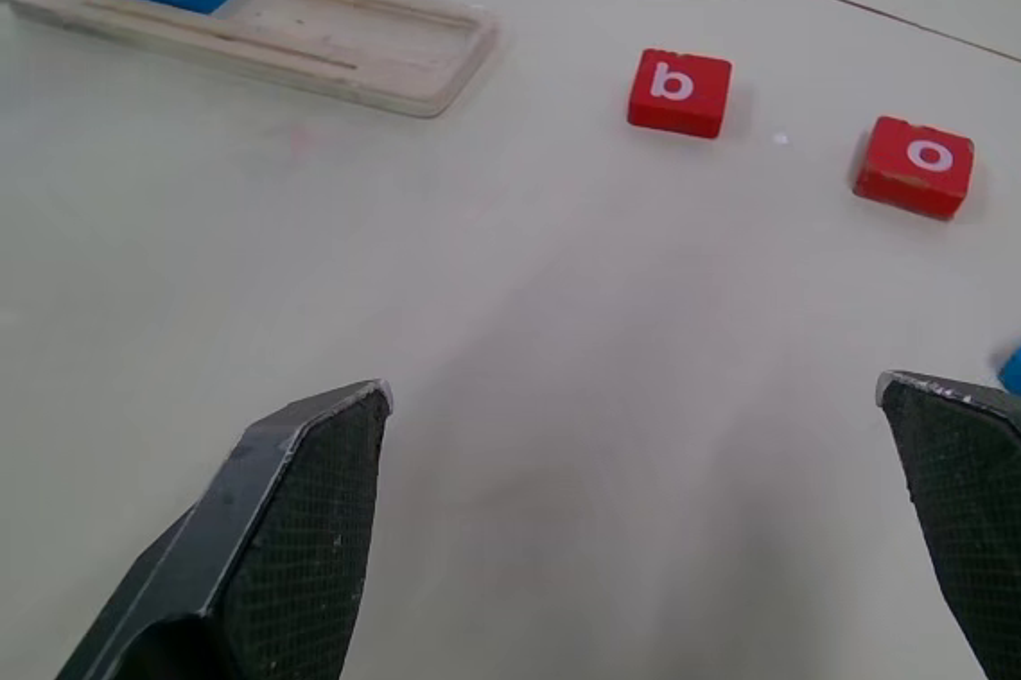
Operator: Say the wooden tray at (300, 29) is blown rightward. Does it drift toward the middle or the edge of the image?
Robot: the middle
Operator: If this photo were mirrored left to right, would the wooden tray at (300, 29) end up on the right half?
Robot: yes
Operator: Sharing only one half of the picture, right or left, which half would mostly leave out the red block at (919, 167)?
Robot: left
